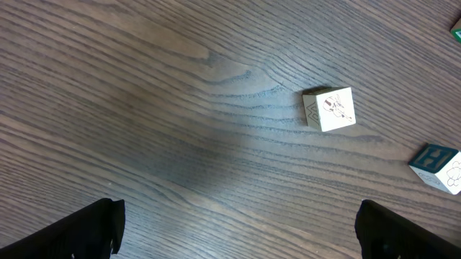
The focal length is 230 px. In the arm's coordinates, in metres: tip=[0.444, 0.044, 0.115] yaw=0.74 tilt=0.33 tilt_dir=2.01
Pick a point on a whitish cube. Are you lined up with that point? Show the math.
Whitish cube: at (329, 108)
Going straight down, the gripper lands at: (216, 148)
Error right in the image ≈ 0.090 m
Error up in the image ≈ 0.039 m
Image right, in the arm's axes = (cos(yaw), sin(yaw)) = (cos(0.74), sin(0.74)) = (0.738, 0.674)
Image up, in the arm's axes = (-sin(yaw), cos(yaw)) = (-0.674, 0.738)
Move = error right · image right + error up · image up = 0.090 · (0.738, 0.674) + 0.039 · (-0.674, 0.738) = (0.040, 0.089) m
Goal = tip + move = (0.444, 0.044) + (0.040, 0.089) = (0.484, 0.133) m
Length of the move = √(0.040² + 0.089²) = 0.098 m
Lined up (within 0.02 m)? 0.098 ≥ 0.02, so no
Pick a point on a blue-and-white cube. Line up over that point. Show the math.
Blue-and-white cube: at (437, 165)
Going straight down, the gripper lands at: (216, 148)
Error right in the image ≈ 0.202 m
Error up in the image ≈ -0.013 m
Image right, in the arm's axes = (cos(yaw), sin(yaw)) = (cos(0.74), sin(0.74)) = (0.738, 0.674)
Image up, in the arm's axes = (-sin(yaw), cos(yaw)) = (-0.674, 0.738)
Move = error right · image right + error up · image up = 0.202 · (0.738, 0.674) + (-0.013) · (-0.674, 0.738) = (0.158, 0.127) m
Goal = tip + move = (0.444, 0.044) + (0.158, 0.127) = (0.602, 0.171) m
Length of the move = √(0.158² + 0.127²) = 0.203 m
Lined up already (within 0.02 m)? 0.203 ≥ 0.02, so no
